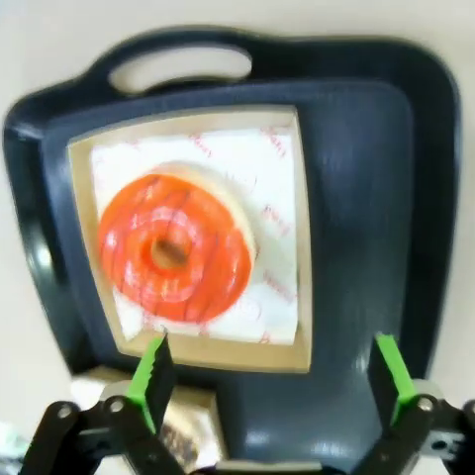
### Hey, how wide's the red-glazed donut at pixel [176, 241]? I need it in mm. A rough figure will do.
88

